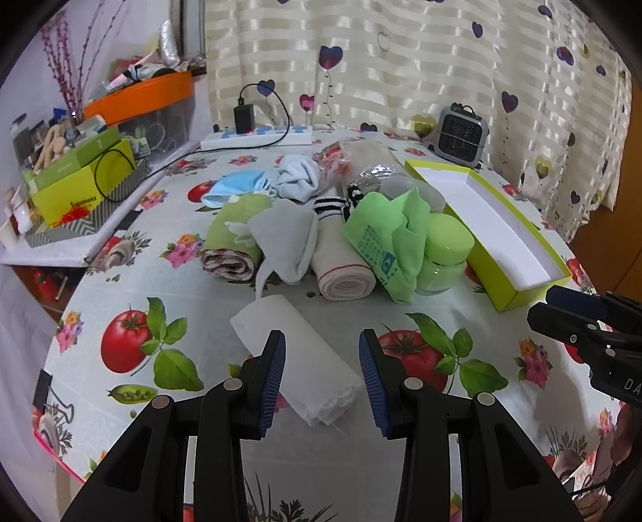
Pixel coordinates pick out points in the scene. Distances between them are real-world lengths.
**Report the point-to-point distance between pixel (344, 79) and pixel (348, 297). A rough figure will do.**
55 centimetres

**From this vantage point, how far off is pixel (441, 120)? A rough figure will do.**
44 centimetres

**Pixel (232, 264) is how far from the camera? A rough figure will do.**
21 centimetres

**Pixel (116, 359) — depth? A rough figure will do.**
16 centimetres

**How far are pixel (441, 120) and pixel (232, 264) from each other? A rough figure will do.**
55 centimetres

**Which is the closer of the two, pixel (194, 131) or pixel (142, 419)?**
pixel (142, 419)

**Using depth, how far is pixel (194, 131) from pixel (142, 419)? A rough figure will do.**
75 centimetres

**What depth does the camera see pixel (344, 79) at? A rough figure will do.**
46 centimetres

